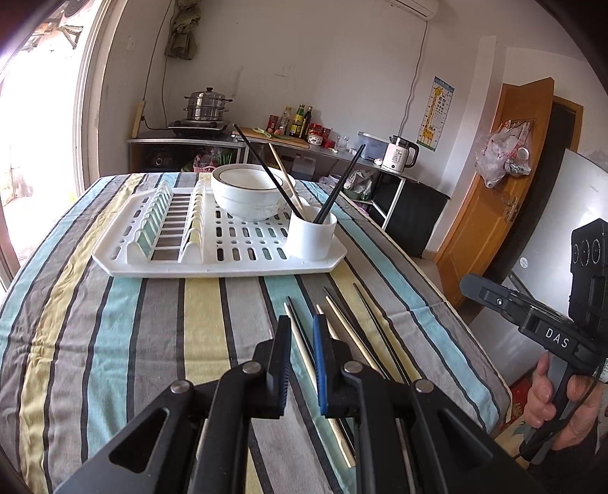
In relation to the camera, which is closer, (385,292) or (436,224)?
(385,292)

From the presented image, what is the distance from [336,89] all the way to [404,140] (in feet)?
2.084

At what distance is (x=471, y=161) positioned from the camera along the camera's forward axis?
1503 mm

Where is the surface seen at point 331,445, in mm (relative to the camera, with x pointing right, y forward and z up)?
(26, 153, -158)

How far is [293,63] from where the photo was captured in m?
1.203

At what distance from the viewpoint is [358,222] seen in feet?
1.784

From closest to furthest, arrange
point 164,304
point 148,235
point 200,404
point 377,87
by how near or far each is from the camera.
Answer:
point 200,404
point 164,304
point 148,235
point 377,87

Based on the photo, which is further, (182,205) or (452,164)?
(452,164)

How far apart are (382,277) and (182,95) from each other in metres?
1.764

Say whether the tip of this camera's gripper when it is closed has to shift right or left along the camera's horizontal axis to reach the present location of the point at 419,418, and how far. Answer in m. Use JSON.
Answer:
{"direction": "right", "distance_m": 0.036}

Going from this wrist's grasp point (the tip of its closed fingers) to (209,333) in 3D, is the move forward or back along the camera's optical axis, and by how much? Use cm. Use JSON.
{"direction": "forward", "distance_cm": 8.9}

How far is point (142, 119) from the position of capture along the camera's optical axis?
95.1 cm

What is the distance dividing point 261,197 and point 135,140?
1216 mm

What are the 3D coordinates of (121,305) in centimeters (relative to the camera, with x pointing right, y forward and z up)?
(-20.4, 20.6, -5.0)

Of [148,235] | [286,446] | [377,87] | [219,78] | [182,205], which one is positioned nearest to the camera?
[286,446]

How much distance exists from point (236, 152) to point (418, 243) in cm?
173.9

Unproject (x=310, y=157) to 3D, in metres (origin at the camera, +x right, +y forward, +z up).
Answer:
(0.070, 1.539, 0.733)

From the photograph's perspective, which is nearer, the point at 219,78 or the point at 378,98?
the point at 219,78

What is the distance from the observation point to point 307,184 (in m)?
0.680

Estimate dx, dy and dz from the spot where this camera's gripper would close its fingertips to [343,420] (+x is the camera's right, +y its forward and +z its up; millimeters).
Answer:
(39, 43, -110)

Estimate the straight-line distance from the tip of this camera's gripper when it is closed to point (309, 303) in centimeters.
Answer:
16.2

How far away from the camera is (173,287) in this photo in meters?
0.252

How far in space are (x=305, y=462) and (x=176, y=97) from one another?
1.930m

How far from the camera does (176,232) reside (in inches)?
13.08

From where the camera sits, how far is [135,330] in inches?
7.50

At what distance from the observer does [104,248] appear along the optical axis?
0.246m

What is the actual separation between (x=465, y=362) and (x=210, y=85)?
6.226 ft
